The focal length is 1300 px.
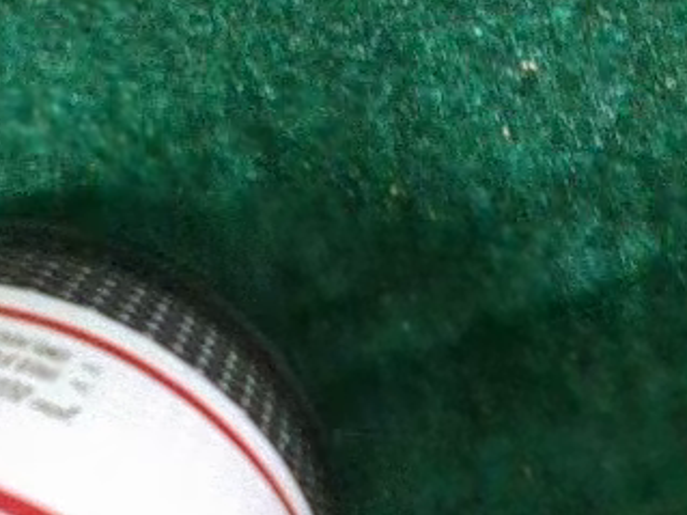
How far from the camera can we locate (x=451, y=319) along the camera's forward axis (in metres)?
0.180

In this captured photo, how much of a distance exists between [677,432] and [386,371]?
1.65 inches

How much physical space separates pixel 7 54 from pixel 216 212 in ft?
0.110

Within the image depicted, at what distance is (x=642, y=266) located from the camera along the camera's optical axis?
0.180 m

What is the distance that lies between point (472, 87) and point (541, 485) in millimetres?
57

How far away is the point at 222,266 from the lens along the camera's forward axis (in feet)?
0.578

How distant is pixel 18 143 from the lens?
171 millimetres

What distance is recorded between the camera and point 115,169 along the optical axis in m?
0.173

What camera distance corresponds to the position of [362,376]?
18.1cm

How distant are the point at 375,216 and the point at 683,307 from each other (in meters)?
0.044

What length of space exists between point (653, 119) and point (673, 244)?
0.017m

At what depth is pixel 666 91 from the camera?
17.5 cm

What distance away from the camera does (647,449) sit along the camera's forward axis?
18.6cm

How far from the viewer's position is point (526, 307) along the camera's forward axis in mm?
180

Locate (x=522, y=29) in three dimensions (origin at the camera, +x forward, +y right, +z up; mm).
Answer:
(173, 23, 29)

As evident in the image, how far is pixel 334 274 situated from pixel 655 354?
4.6 centimetres

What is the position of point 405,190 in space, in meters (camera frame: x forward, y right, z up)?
(0.176, 0.008, 0.009)

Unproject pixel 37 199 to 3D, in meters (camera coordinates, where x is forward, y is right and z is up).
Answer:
(0.173, -0.041, 0.008)
